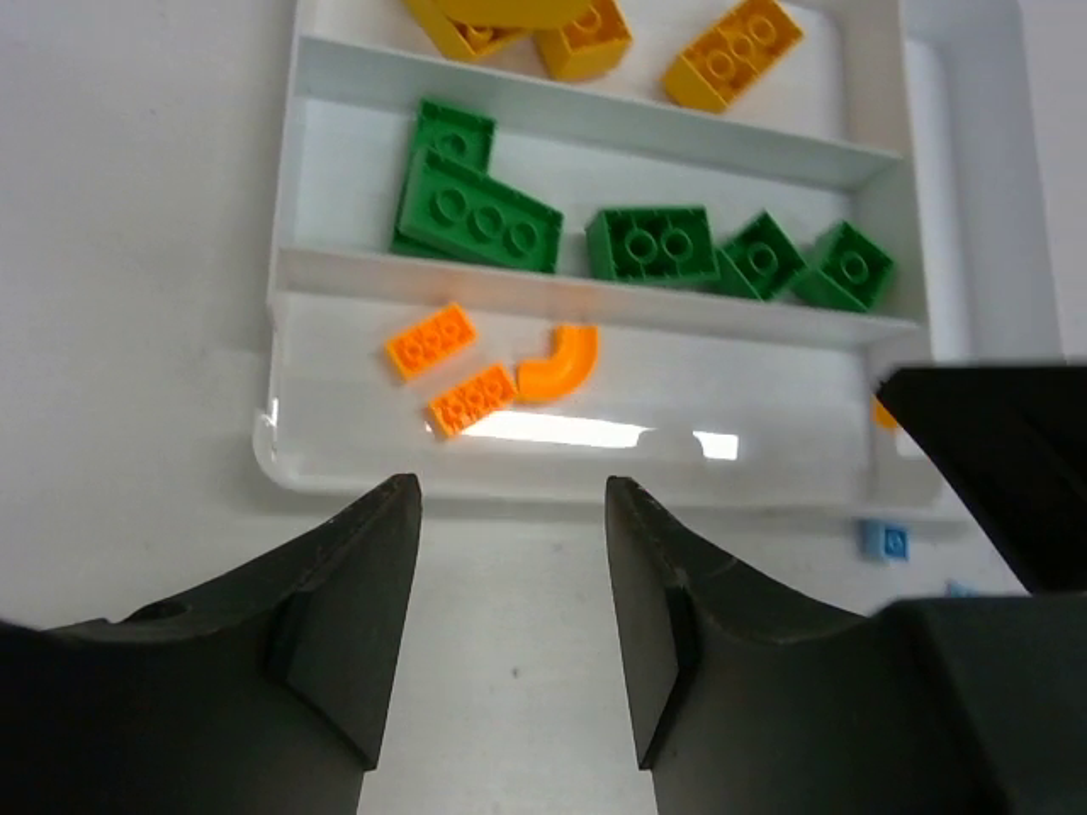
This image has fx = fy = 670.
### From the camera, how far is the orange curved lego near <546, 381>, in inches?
Around 10.1 inches.

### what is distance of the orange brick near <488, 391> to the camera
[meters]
Around 0.251 meters.

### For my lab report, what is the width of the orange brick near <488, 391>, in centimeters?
Around 1.5 centimeters.

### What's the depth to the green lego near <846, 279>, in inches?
Around 11.3 inches.

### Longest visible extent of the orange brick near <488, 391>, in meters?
Around 0.033 meters.

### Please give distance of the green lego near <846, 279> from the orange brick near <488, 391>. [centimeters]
Around 16.5 centimeters.

